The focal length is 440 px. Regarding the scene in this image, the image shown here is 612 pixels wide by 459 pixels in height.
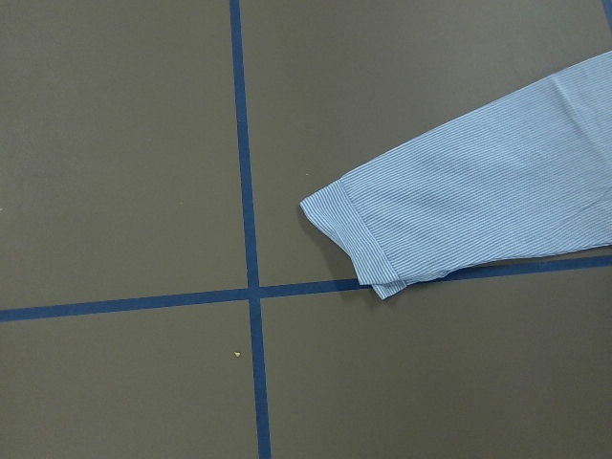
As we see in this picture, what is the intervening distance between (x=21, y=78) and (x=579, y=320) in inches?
22.37

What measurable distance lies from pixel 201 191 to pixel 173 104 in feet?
0.303

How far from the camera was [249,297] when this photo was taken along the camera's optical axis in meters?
0.390

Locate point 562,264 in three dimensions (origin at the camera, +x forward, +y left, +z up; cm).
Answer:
(41.0, -23.6, -3.0)

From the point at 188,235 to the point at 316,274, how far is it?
11.9 centimetres

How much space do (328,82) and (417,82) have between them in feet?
0.293

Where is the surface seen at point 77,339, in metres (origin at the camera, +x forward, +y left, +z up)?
(0.376, 0.193, -0.091)

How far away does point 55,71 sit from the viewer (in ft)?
1.409

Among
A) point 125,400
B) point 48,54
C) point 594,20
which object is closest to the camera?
point 125,400

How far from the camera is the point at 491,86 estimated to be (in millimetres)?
447

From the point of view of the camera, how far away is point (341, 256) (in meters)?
0.402

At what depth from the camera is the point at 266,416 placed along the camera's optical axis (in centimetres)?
37.0

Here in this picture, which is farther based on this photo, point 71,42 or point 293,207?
point 71,42

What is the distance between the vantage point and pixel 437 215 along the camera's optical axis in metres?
0.412

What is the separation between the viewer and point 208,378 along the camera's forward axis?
374mm

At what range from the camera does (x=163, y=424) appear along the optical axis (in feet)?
1.197

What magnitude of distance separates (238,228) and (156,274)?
8.2 cm

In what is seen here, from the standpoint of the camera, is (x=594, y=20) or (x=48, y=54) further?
(x=594, y=20)

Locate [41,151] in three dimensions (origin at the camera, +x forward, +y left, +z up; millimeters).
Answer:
(411, 245, 75)

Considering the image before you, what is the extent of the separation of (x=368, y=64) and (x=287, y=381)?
312 mm

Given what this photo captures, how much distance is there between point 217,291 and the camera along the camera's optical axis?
0.390 metres

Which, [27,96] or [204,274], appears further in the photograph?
[27,96]

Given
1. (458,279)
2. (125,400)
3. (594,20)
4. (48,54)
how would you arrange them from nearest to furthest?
(125,400) → (458,279) → (48,54) → (594,20)
